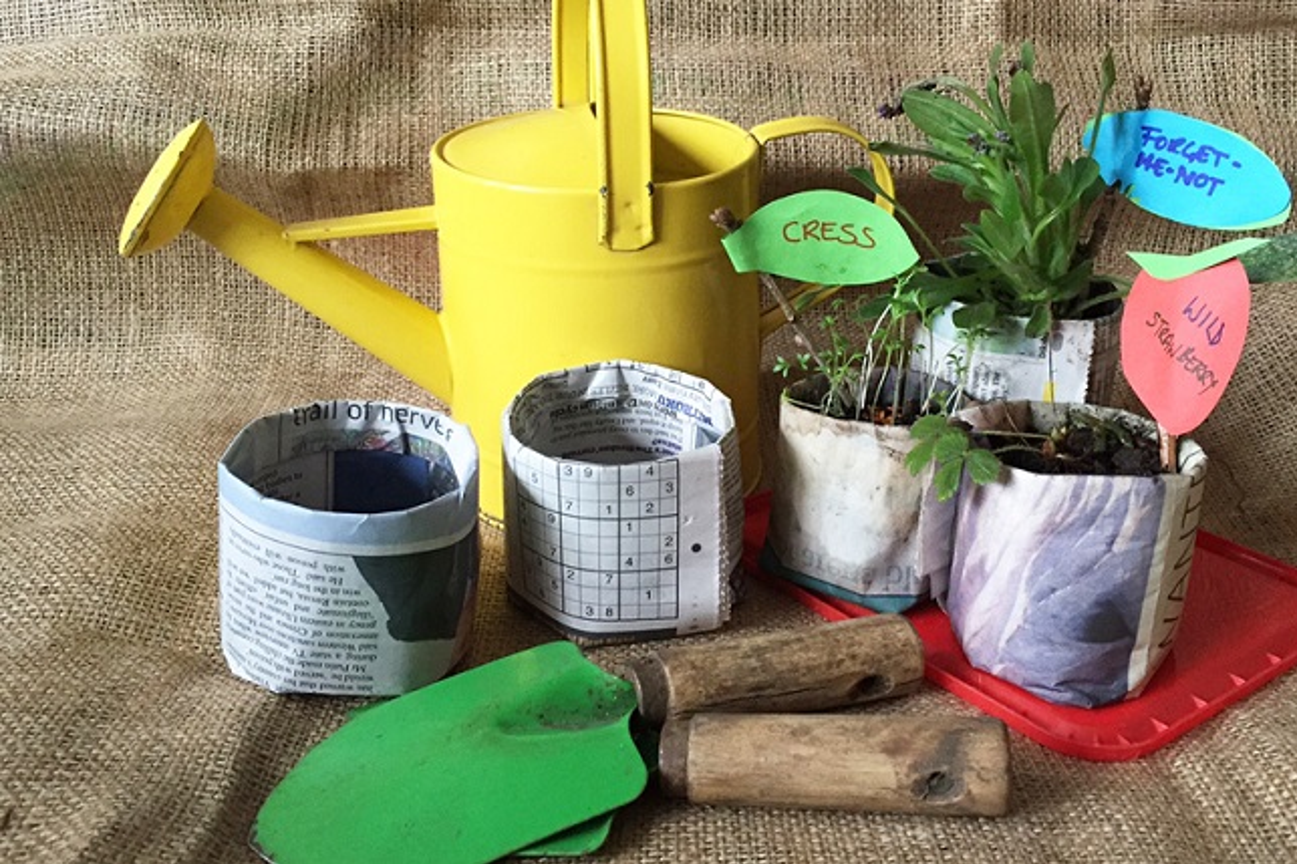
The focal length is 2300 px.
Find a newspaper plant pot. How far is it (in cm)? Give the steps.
Location: (1072, 566)
Opposite edges: (1048, 699), (1104, 409)
Apparent size = √((1104 - 1048)² + (699 - 409)²) = 295 px
Actual size ≈ 8.7 cm
Depth = focal length · actual size / apparent size = 2300 · 8.7 / 295 = 67.8 cm
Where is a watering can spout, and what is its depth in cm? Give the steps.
Location: (284, 262)
Opposite edges: (148, 178), (450, 367)
Apparent size = √((450 - 148)² + (367 - 178)²) = 356 px
Actual size ≈ 11.9 cm
Depth = focal length · actual size / apparent size = 2300 · 11.9 / 356 = 76.9 cm
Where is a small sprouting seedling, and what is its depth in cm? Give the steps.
Location: (1012, 194)
Opposite edges: (991, 53), (1048, 331)
Apparent size = √((1048 - 991)² + (331 - 53)²) = 284 px
Actual size ≈ 9.1 cm
Depth = focal length · actual size / apparent size = 2300 · 9.1 / 284 = 73.7 cm
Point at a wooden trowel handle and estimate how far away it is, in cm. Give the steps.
Location: (840, 762)
Opposite edges: (659, 758), (1005, 766)
Apparent size = √((1005 - 659)² + (766 - 758)²) = 346 px
Actual size ≈ 9.7 cm
Depth = focal length · actual size / apparent size = 2300 · 9.7 / 346 = 64.5 cm
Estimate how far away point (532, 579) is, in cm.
72.9
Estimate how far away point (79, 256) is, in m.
0.908
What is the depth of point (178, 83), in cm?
87.8
